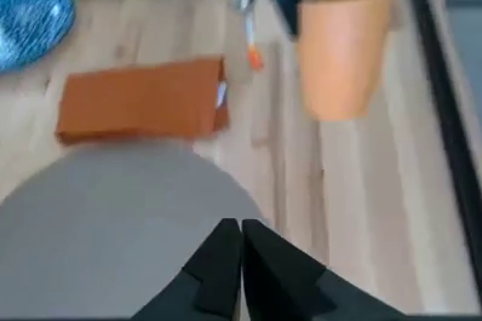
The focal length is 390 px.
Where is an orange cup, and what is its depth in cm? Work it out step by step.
Position in the image: (344, 16)
Endpoints: (298, 46), (383, 52)
Apparent size = sqrt((383 - 298)^2 + (52 - 46)^2) = 85 px
True size: about 6.8 cm
Distance = focal length * true size / apparent size = 390 * 6.8 / 85 = 31.2 cm
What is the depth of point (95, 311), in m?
0.427
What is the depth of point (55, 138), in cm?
54.4
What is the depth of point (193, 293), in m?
0.064
